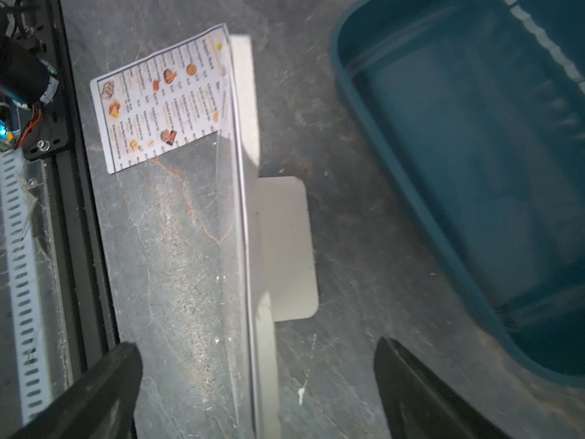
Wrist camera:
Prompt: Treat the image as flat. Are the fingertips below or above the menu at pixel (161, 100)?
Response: below

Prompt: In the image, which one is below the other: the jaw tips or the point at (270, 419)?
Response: the point at (270, 419)

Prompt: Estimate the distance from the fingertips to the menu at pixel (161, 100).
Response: 13.6 in

